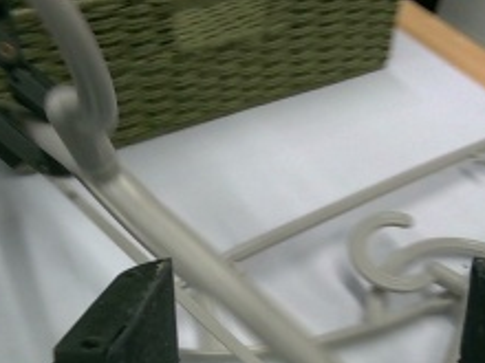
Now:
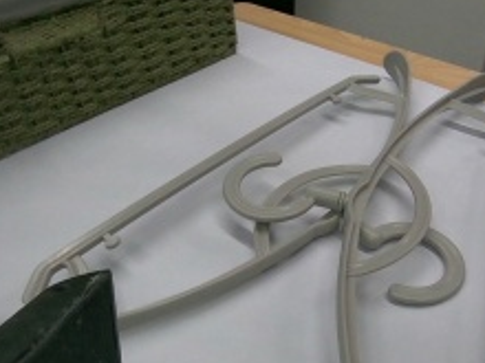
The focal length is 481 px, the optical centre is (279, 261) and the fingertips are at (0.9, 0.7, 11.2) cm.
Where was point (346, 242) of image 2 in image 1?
[457, 327]
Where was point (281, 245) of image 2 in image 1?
[392, 317]
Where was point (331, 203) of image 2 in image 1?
[451, 286]
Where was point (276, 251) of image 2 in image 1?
[386, 323]
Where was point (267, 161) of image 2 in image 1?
[398, 221]
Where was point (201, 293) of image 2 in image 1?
[308, 347]
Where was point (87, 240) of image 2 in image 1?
[215, 266]
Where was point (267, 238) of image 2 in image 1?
[380, 304]
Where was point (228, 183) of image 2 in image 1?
[355, 238]
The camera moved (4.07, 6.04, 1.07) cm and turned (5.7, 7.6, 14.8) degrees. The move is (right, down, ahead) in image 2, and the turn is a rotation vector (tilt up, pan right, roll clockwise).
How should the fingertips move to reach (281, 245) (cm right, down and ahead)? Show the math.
Match in image 1: (392, 317)
Lens distortion: small
With the camera's turn undone = (392, 317) rotated by (-5.7, -7.6, -14.8) degrees = (345, 341)
Shift in y = 341 - 245 = 96 px
Pixels from centre = 341 - 261 = 80 px
Depth = (focal length × move down - pixels from centre × move ahead) / shift = (481 × 6.04 - 80 × 1.07) / 96 = (2905.24 - 85.6) / 96 = 2819.64 / 96 = 29.4 cm
Right of the camera = (x - centre x) × depth / focal length = (281 - 279) × 29.4 / 481 = 0.1 cm
Down from the camera = (y - centre y) × depth / focal length = (245 - 261) × 29.4 / 481 = -1.0 cm
Offset = (right, down, depth) - fingertips = (0.1, -1.0, 29.4) - (0.9, 0.7, 11.2) = (-0.8, -1.7, 18.2) cm
Between the fingers? no
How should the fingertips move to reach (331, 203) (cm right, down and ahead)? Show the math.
Match in image 1: (451, 286)
Lens distortion: small
With the camera's turn undone = (451, 286) rotated by (-5.7, -7.6, -14.8) degrees = (390, 297)
Shift in y = 297 - 203 = 94 px
Pixels from centre = 297 - 261 = 36 px
Depth = (focal length × move down - pixels from centre × move ahead) / shift = (481 × 6.04 - 36 × 1.07) / 94 = (2905.24 - 38.52) / 94 = 2866.72 / 94 = 30.5 cm
Right of the camera = (x - centre x) × depth / focal length = (331 - 279) × 30.5 / 481 = 3.3 cm
Down from the camera = (y - centre y) × depth / focal length = (203 - 261) × 30.5 / 481 = -3.7 cm
Offset = (right, down, depth) - fingertips = (3.3, -3.7, 30.5) - (0.9, 0.7, 11.2) = (2.4, -4.4, 19.3) cm
Between the fingers? no
